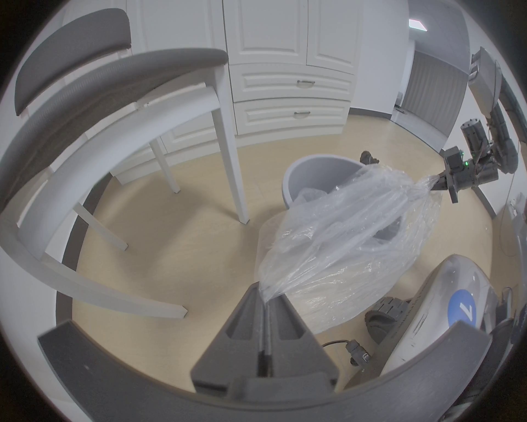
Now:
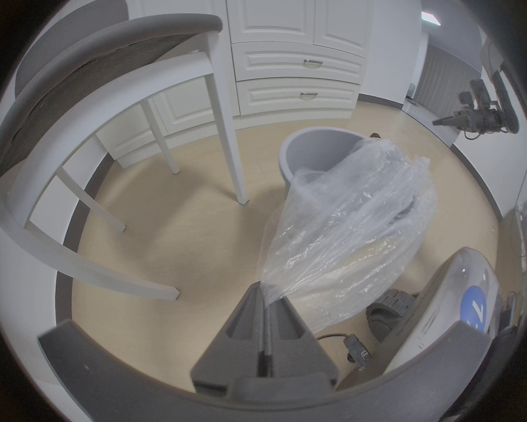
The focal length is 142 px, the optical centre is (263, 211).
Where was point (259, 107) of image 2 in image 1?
[256, 126]
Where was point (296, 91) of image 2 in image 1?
[290, 111]
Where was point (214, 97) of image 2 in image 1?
[221, 129]
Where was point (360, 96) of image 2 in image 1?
[350, 110]
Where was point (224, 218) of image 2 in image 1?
[227, 237]
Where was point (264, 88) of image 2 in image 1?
[260, 109]
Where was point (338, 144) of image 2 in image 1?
[333, 168]
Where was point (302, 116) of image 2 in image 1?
[296, 134]
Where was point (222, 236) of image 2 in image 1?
[226, 255]
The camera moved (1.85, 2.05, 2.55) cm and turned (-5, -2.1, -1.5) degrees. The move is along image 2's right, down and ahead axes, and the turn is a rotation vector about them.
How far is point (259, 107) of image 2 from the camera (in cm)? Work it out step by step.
In image 1: (256, 126)
Lens distortion: too large to triangulate
Estimated depth ≈ 65.8 cm
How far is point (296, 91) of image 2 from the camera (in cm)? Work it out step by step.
In image 1: (290, 111)
Lens distortion: too large to triangulate
Estimated depth ≈ 62.2 cm
